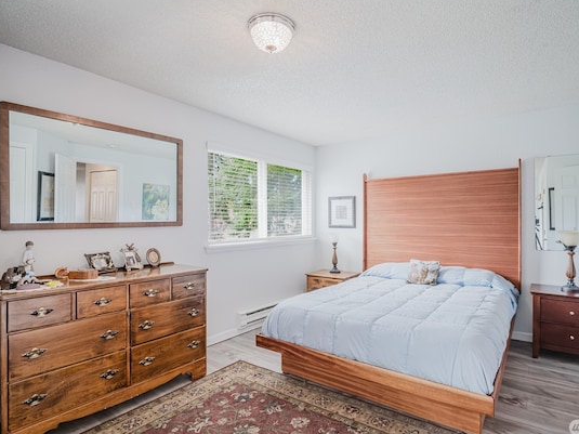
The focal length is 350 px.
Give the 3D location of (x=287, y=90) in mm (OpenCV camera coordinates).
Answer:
(-14, -1123, 3089)

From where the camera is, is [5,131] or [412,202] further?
[412,202]

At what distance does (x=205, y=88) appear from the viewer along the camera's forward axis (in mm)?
3066

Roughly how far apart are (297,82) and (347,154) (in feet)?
7.44

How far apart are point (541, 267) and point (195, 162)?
3.76 meters

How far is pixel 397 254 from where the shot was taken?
14.6ft

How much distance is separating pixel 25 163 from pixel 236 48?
5.36 ft

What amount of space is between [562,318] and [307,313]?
2365mm

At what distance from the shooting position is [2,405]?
193 centimetres

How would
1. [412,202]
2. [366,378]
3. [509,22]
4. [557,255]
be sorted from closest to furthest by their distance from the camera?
[509,22] < [366,378] < [557,255] < [412,202]

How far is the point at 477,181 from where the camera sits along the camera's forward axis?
3.90 metres

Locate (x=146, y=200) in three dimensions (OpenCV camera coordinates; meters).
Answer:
(-1.26, -0.14, 3.14)

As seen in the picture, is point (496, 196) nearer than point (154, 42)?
No

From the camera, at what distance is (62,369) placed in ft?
7.05

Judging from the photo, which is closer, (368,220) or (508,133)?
(508,133)

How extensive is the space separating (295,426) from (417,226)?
288 cm

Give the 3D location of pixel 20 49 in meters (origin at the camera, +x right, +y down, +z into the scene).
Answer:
(-1.82, -1.14, 2.43)

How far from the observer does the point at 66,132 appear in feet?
8.66

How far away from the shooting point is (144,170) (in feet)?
10.3

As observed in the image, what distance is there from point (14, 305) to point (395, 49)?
2768 mm

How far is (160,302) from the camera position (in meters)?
2.65

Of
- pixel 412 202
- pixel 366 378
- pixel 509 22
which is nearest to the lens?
pixel 509 22

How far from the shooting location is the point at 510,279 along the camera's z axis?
3.69 meters
